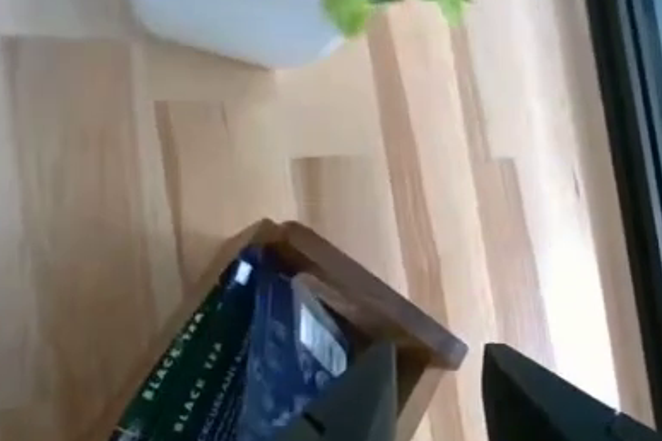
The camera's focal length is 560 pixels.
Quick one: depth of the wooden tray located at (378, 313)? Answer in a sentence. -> It's roughly 15.0 centimetres from the lens.
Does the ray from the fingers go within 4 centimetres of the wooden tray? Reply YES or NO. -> YES
